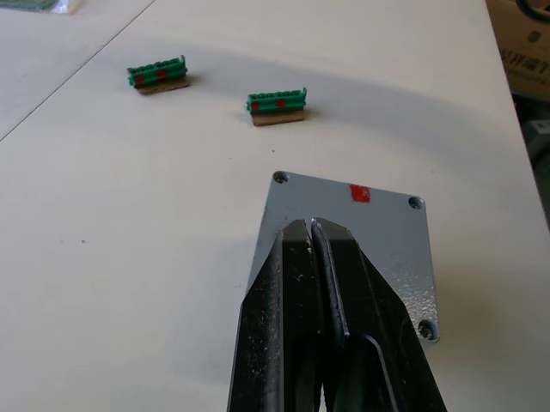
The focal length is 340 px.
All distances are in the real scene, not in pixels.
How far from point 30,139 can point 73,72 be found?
0.081 metres

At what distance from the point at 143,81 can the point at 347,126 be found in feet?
0.555

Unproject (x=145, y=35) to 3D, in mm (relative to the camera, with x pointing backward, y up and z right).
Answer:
(-325, 165, -126)

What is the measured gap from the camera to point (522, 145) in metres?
0.288

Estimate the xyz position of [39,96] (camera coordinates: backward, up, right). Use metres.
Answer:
(-0.264, 0.086, -0.186)

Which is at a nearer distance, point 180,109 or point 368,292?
point 368,292

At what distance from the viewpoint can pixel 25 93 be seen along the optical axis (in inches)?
10.40

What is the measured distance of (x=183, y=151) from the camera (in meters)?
0.244

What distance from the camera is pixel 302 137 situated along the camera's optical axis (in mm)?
265

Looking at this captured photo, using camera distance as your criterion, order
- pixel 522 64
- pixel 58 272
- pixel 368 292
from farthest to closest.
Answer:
pixel 522 64
pixel 58 272
pixel 368 292

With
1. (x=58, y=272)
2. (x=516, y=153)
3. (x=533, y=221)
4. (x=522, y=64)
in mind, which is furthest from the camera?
(x=522, y=64)

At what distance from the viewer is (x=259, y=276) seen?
2.80 inches

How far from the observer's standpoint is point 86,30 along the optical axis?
0.320m

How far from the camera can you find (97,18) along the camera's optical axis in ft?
1.099

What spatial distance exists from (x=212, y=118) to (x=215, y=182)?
0.215 ft

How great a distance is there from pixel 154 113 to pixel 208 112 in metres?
0.042

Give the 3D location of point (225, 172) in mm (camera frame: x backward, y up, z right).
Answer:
(-237, 23, -35)

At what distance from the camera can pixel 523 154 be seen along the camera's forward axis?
28.2 centimetres

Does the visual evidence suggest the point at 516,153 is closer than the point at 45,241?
No

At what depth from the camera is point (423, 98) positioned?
1.021 feet

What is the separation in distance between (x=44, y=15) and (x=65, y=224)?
25.5cm

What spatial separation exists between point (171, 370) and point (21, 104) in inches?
9.22

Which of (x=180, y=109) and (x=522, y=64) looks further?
(x=522, y=64)
